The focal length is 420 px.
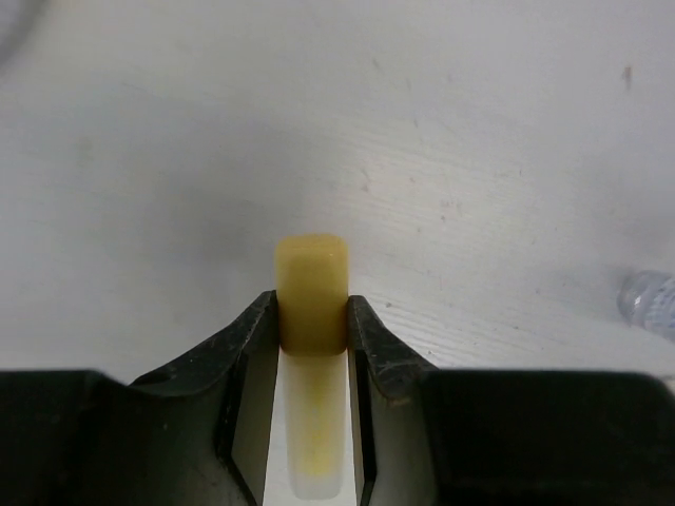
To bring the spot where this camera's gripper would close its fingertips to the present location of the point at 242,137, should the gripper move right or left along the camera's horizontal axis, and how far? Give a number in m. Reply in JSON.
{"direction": "left", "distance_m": 0.036}

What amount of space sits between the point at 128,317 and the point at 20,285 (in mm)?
56

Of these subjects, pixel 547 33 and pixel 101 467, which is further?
pixel 547 33

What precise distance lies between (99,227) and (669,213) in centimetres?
28.2

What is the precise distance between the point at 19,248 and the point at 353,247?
0.544 feet

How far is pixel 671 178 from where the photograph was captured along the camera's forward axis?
201 mm

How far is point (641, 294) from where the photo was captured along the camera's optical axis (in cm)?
20.2

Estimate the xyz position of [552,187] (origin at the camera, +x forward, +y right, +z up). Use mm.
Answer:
(201, 109, 34)

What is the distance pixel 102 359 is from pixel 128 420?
0.20 m

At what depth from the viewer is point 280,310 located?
13.5 cm

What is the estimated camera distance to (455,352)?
0.22m

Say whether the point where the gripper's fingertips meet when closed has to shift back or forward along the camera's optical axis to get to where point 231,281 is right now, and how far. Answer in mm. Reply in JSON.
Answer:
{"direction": "forward", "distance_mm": 59}

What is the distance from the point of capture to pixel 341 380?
0.478 feet

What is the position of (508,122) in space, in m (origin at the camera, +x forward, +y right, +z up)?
(0.194, 0.085, 0.063)

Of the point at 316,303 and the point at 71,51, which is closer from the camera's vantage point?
the point at 316,303

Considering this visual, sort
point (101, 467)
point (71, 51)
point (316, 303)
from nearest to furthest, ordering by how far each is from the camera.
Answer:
1. point (101, 467)
2. point (316, 303)
3. point (71, 51)

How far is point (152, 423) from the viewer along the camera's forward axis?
4.8 cm

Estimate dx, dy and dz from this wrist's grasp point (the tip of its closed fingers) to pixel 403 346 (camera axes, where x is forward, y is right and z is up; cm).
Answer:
(-5.3, 2.2, -0.4)

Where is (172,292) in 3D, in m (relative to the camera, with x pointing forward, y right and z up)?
(0.209, -0.079, -0.018)

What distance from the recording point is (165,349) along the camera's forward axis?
8.48 inches

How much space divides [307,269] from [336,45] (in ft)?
0.38

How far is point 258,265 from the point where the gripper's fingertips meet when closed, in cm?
6.6

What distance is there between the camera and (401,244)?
0.675 feet

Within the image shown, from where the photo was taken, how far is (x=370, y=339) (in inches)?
3.91

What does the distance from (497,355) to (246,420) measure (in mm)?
172

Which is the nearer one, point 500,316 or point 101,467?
point 101,467

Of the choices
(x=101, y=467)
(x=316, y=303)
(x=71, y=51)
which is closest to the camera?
(x=101, y=467)
